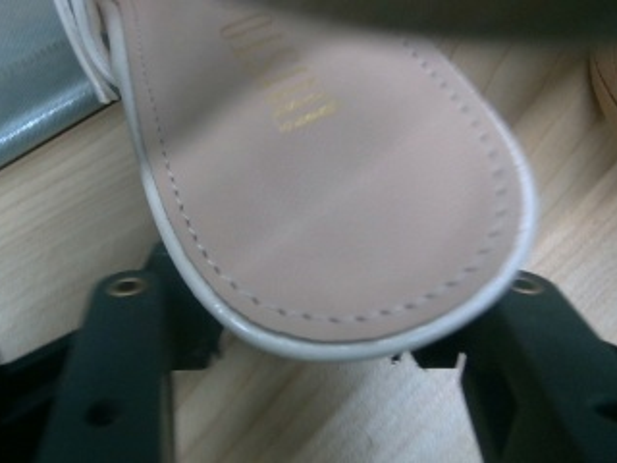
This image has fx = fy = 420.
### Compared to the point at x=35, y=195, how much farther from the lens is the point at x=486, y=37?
Around 4.2 centimeters

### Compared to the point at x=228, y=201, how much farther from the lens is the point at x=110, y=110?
Around 5.4 centimeters

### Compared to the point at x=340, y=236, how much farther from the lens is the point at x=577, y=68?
Around 9.0 centimeters

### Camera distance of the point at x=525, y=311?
Around 7.0 centimeters

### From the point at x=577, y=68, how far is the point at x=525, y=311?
Around 13.2 centimeters

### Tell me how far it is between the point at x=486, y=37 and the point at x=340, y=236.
Around 12.8 centimeters

